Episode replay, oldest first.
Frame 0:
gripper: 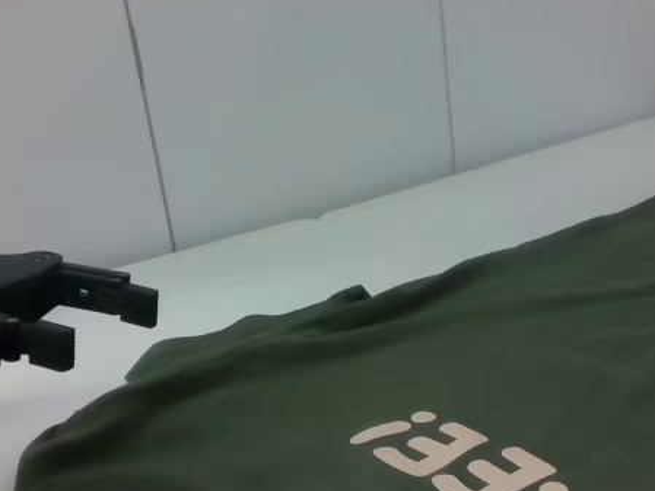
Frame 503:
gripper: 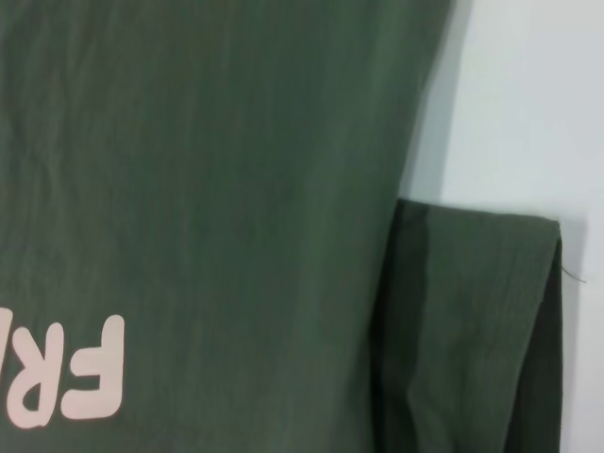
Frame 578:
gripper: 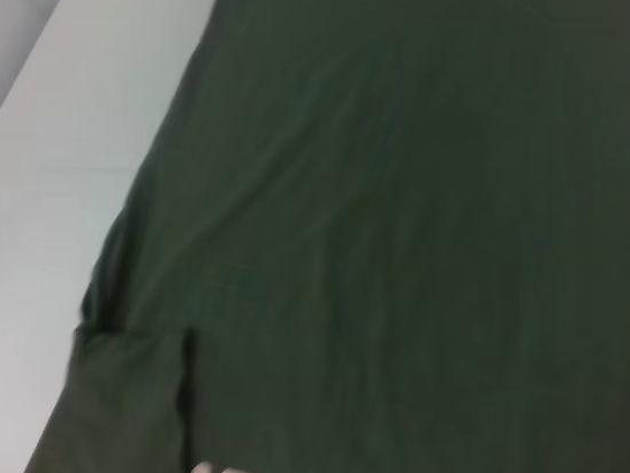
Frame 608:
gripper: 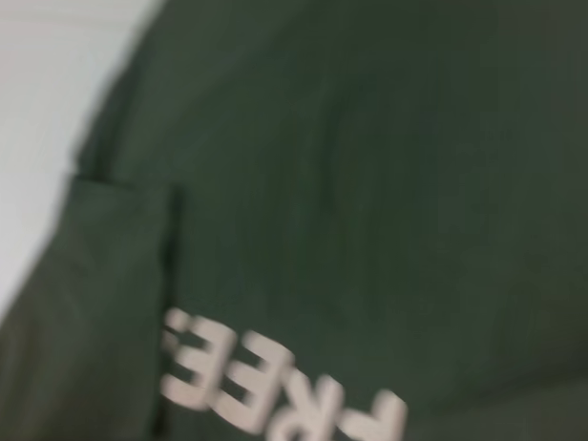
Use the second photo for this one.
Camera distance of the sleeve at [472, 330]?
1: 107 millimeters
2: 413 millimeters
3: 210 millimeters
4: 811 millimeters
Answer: 3
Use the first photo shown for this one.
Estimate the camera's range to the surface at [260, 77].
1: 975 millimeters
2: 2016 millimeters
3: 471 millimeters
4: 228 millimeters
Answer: 1
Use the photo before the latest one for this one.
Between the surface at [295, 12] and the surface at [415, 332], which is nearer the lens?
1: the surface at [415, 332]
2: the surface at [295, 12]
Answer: 1
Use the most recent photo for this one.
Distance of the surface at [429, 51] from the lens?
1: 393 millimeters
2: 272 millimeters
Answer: 1
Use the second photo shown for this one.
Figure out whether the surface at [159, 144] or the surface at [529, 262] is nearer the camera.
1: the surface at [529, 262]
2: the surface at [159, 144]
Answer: 1
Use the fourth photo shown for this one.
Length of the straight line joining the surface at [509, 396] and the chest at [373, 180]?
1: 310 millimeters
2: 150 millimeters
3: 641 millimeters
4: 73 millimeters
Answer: 2
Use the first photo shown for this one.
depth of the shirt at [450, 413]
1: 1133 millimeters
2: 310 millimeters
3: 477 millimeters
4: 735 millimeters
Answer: 3
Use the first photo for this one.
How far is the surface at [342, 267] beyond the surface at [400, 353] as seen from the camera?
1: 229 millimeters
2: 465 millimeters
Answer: 1
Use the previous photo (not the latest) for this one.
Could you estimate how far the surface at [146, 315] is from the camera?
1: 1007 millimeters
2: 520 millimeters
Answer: 2
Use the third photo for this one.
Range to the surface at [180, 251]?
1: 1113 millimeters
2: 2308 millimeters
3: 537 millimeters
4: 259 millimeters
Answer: 3
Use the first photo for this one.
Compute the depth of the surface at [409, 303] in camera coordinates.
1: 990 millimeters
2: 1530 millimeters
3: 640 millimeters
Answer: 3
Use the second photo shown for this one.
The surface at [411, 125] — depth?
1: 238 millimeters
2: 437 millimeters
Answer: 1
